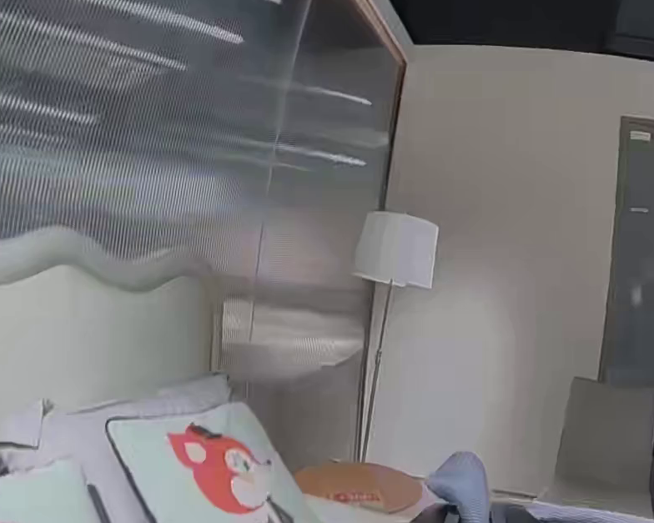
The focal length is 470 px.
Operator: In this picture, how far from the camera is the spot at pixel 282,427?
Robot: 75.2 inches
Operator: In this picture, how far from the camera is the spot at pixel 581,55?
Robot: 97.5 inches
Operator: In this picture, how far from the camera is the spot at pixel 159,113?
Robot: 50.0 inches
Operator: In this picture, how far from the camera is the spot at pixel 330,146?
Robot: 88.2 inches
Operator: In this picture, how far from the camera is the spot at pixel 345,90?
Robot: 91.3 inches
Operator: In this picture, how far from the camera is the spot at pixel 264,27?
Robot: 65.2 inches
